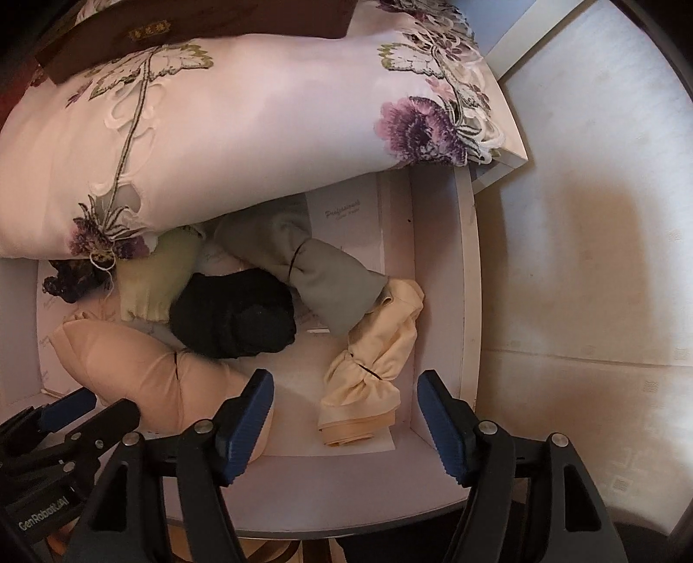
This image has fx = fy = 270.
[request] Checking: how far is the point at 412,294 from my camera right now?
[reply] About 8.1 in.
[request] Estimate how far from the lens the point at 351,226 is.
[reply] About 8.9 in.
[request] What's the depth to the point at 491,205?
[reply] About 9.2 in.
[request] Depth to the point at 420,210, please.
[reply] About 8.8 in.
